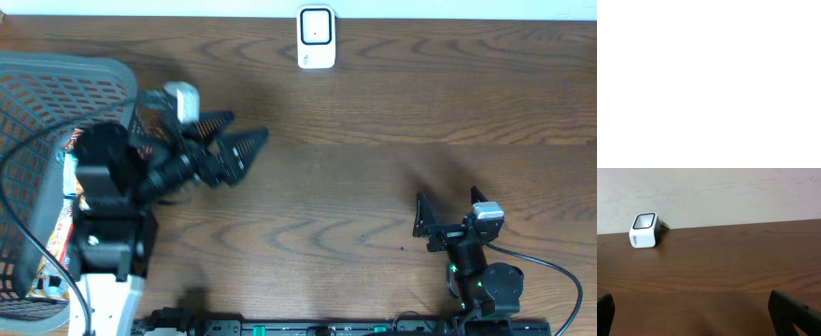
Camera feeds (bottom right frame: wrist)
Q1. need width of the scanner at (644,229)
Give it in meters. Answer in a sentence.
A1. From the image, the width of the scanner at (644,229) is estimated at 0.10 meters.

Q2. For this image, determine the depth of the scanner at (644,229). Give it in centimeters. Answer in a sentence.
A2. In this image, the depth of the scanner at (644,229) is roughly 48 centimeters.

